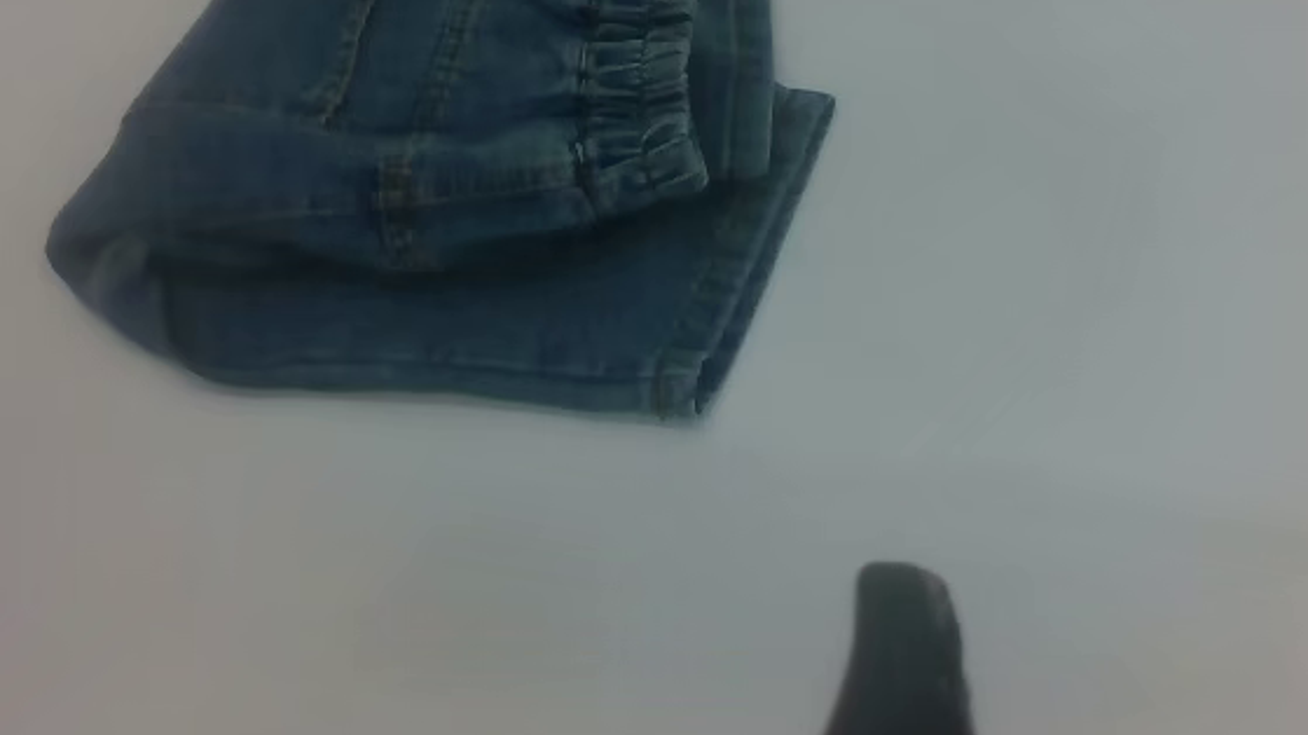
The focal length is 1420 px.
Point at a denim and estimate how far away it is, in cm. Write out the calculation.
Position in the image: (471, 139)
Edge pixels: (134, 105), (798, 191)
Size in the image = sqrt((798 - 134)**2 + (191 - 105)**2) = 670 px
Actual size ~ 27.0 cm
Distance from the camera = focal length * actual size / size in the image = 1420 * 27.0 / 670 = 57.2 cm
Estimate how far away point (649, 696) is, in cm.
45.0
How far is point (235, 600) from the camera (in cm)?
47.3
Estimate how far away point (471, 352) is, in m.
0.524
